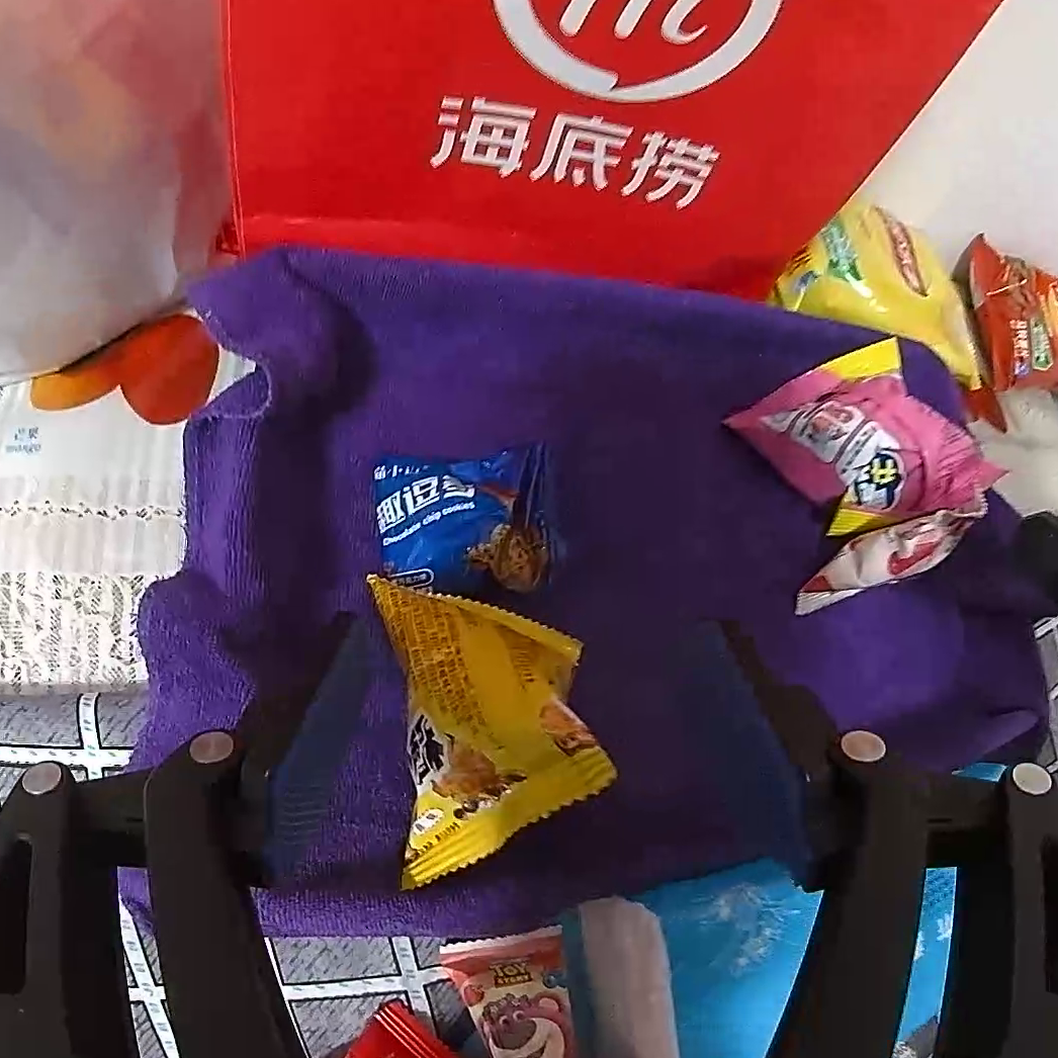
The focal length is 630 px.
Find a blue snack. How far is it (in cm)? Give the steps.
Position in the image: (459, 526)
Edges: (377, 525), (545, 518)
Apparent span = sqrt((545 - 377)**2 + (525 - 518)**2) = 168 px
True span ~ 5.4 cm
Distance from the camera = focal length * true span / apparent span = 630 * 5.4 / 168 = 20.2 cm
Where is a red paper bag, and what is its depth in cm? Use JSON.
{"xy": [617, 19], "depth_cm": 14.2}
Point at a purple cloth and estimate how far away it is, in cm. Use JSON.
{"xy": [381, 357], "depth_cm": 22.6}
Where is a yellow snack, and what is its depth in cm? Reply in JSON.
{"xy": [499, 754], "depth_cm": 12.1}
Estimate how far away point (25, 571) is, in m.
0.155
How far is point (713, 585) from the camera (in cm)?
22.2
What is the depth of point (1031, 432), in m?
0.369
